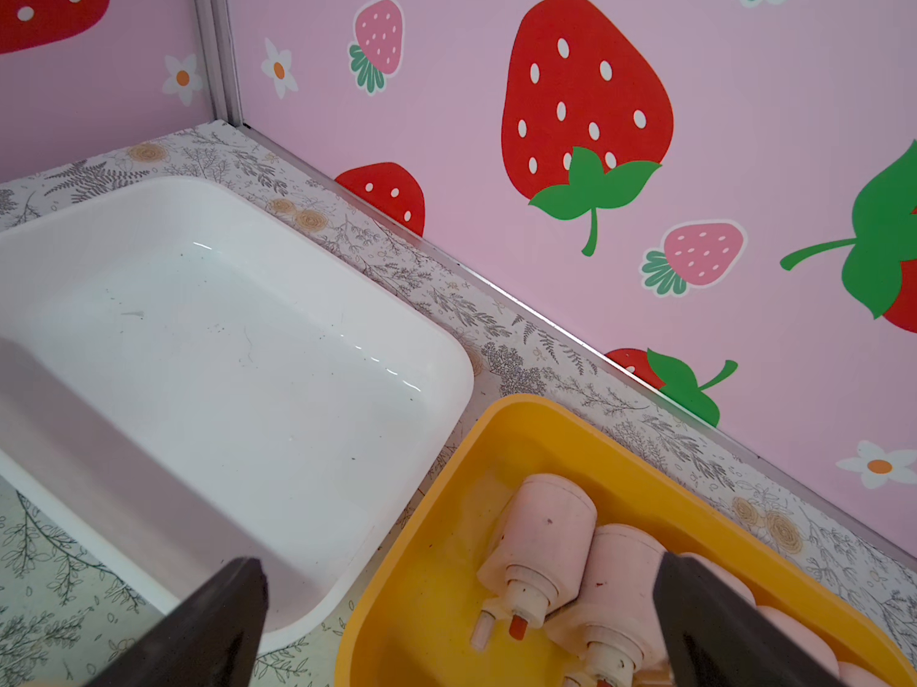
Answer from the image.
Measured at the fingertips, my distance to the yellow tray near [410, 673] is 228 mm.
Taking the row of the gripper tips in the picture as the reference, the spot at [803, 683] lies below it.
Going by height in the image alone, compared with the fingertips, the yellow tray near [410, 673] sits lower.
